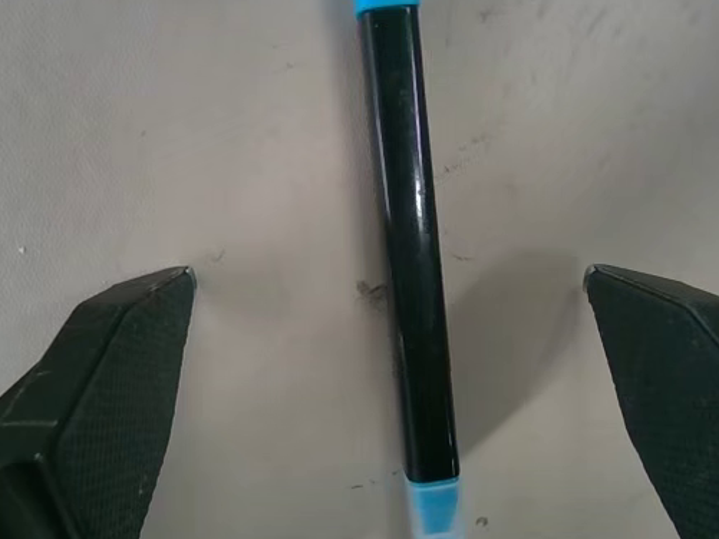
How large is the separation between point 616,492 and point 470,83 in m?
0.078

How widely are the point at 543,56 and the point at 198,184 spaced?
5.9 centimetres

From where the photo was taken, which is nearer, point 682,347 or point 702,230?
point 682,347

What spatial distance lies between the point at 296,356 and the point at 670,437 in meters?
0.057

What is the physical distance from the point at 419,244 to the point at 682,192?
0.046m

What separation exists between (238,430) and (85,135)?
0.180ft

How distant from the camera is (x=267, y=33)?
85 millimetres

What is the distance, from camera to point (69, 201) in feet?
0.288

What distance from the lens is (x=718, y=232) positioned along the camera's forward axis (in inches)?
3.88

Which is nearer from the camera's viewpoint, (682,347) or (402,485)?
(682,347)

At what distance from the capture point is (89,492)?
63 millimetres

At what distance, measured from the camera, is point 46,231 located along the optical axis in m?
0.088

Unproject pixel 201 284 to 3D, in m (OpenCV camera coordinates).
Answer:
(-0.026, 0.003, 0.093)

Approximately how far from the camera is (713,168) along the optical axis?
0.097 m

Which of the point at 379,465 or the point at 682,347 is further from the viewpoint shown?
the point at 379,465

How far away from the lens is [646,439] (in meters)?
0.086

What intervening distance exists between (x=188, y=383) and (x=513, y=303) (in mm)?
57

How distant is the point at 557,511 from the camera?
4.17 inches

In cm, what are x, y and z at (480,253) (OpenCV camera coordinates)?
(2.0, -0.3, 9.6)

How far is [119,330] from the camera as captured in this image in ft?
0.236

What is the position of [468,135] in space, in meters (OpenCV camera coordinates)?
(0.018, -0.022, 0.092)
